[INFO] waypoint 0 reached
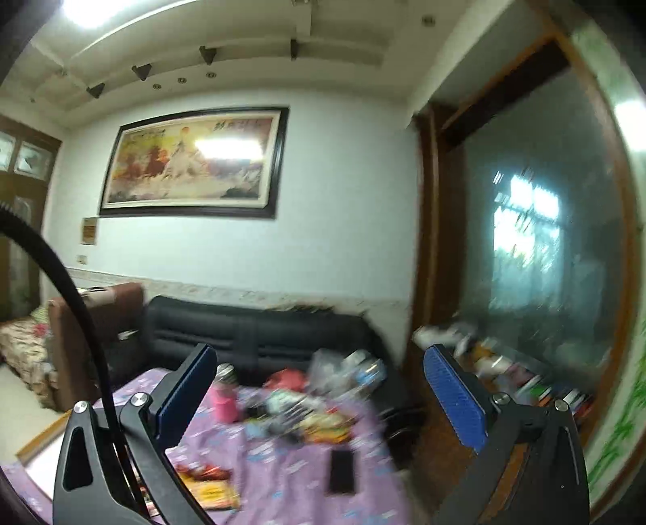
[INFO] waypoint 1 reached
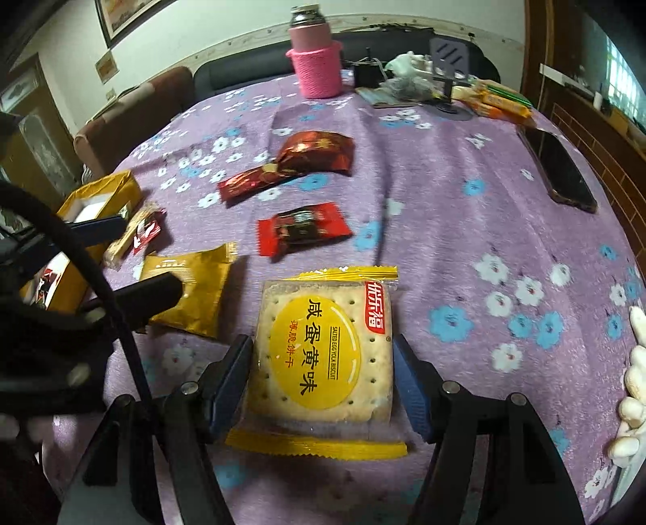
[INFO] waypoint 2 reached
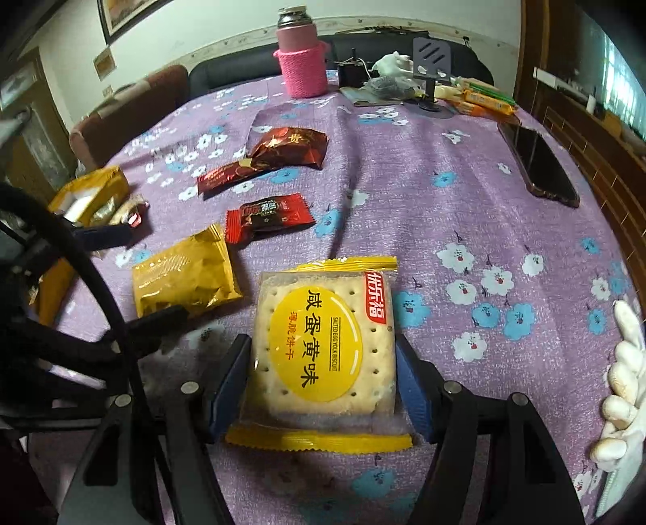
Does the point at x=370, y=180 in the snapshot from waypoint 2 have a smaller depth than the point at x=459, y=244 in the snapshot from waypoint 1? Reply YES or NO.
NO
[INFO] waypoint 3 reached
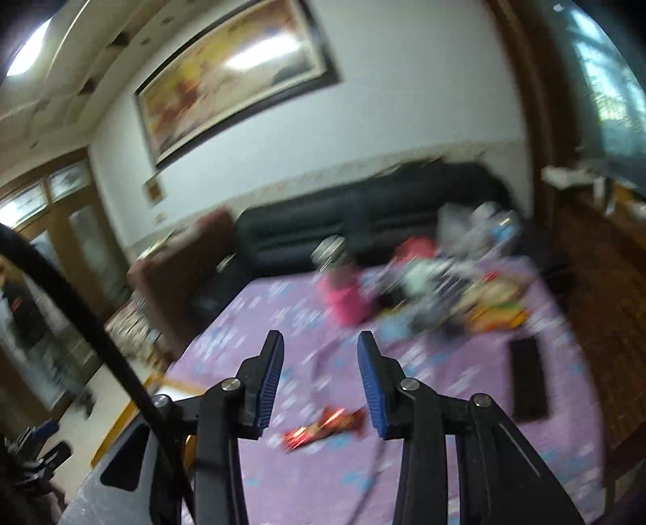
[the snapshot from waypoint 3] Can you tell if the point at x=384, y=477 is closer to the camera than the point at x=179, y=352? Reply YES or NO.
YES
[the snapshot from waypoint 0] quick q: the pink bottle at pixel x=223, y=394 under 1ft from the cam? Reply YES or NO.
NO
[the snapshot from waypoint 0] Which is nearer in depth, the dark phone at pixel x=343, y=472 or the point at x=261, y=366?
dark phone at pixel x=343, y=472
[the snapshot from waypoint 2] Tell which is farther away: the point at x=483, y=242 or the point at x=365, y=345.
point at x=483, y=242
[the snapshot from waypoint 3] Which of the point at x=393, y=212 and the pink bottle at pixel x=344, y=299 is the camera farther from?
point at x=393, y=212
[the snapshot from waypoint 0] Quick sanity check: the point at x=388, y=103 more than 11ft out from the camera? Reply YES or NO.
NO
